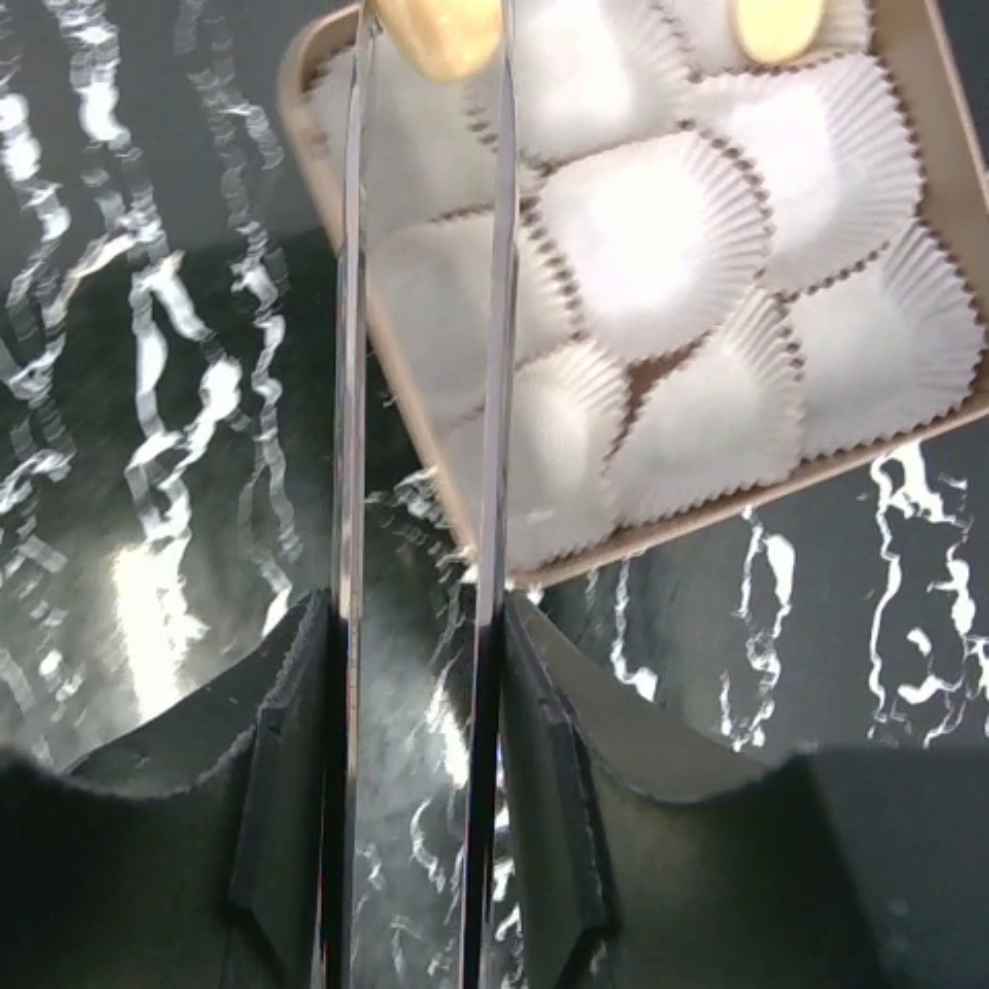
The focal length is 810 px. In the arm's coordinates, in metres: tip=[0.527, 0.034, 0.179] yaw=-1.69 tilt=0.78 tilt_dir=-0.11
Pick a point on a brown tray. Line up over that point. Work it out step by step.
Brown tray: pixel (913, 42)
Where the gripper would land: (426, 514)
Gap right in the picture ≈ 0.151 m
Gap up in the picture ≈ 0.150 m
Picture right, in the arm's axes = (cos(yaw), sin(yaw)) = (cos(-1.69), sin(-1.69)) = (-0.119, -0.993)
Picture up, in the arm's axes = (-sin(yaw), cos(yaw)) = (0.993, -0.119)
Move = gap right * picture right + gap up * picture up = 0.151 * (-0.119, -0.993) + 0.150 * (0.993, -0.119) = (0.131, -0.168) m
New position = tip + move = (0.527, 0.034) + (0.131, -0.168) = (0.658, -0.134) m
Length of the move = sqrt(0.131^2 + (-0.168)^2) = 0.213 m
Lined up before moving (within 0.02 m)? 0.213 >= 0.02, so no
